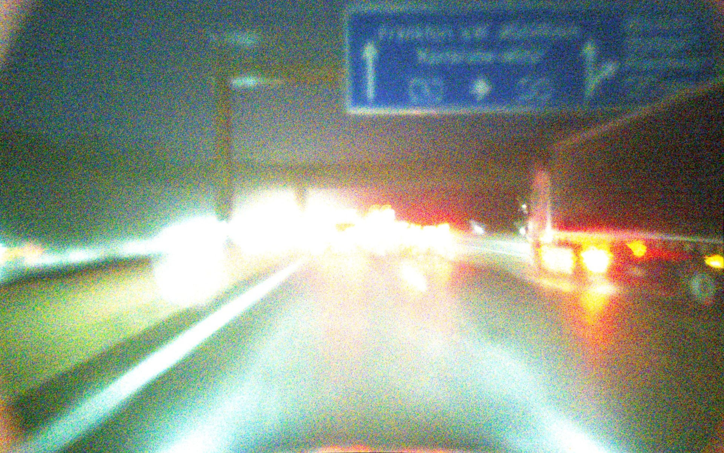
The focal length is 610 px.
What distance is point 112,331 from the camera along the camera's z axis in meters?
7.60

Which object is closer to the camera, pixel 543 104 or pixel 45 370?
pixel 45 370

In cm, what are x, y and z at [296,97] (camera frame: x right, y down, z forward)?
(-239, -400, 2048)

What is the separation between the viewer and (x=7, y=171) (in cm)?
5233

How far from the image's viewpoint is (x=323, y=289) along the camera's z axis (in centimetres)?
1421

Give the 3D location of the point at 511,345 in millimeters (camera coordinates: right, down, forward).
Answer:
(1829, 1493, 7746)

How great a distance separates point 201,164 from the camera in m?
53.0

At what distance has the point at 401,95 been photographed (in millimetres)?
20591

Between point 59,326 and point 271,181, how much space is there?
49476mm

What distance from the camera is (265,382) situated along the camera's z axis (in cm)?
602

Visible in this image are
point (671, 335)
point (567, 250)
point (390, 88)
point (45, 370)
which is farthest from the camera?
point (390, 88)

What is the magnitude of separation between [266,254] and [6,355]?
55.7 ft

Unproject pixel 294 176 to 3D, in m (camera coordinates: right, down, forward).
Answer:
(-6.70, -4.07, 55.71)

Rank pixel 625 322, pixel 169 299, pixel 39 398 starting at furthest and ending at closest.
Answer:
pixel 169 299, pixel 625 322, pixel 39 398

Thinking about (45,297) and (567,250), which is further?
(567,250)

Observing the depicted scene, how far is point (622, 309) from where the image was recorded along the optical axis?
11.2m

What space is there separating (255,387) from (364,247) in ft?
73.0

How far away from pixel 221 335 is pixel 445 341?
305 centimetres

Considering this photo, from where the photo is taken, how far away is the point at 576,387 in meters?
5.82

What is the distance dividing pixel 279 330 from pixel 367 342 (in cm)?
148

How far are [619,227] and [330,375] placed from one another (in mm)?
10528

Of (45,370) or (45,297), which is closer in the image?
(45,370)

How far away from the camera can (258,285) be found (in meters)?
14.8
